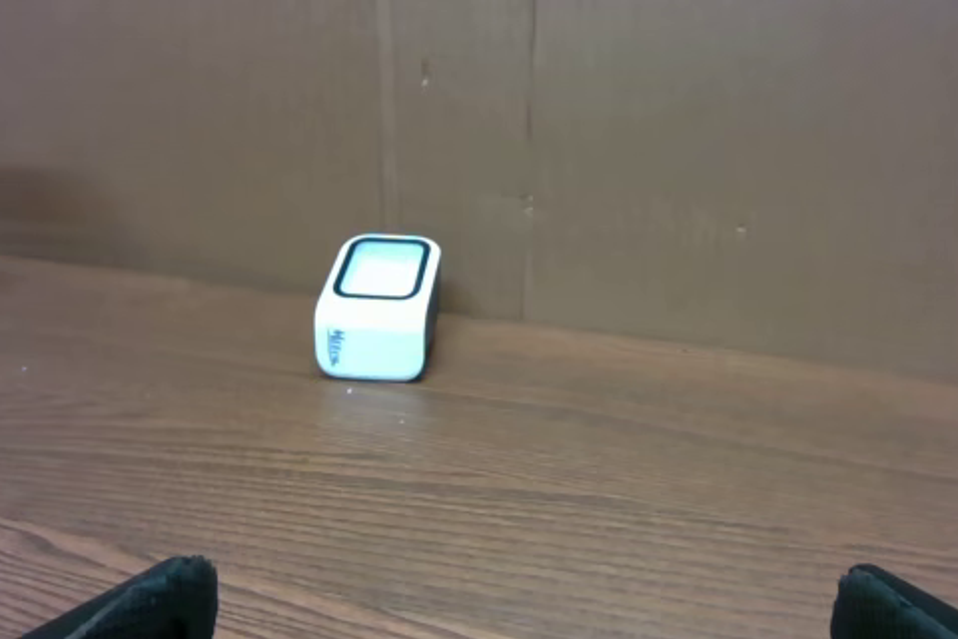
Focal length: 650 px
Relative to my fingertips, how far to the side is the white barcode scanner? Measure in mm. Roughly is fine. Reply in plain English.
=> Relative to the jaws, the side-to-side position of the white barcode scanner is 122 mm to the left.
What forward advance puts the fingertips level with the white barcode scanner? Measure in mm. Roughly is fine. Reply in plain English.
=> The approach depth from the fingertips to the white barcode scanner is about 418 mm.
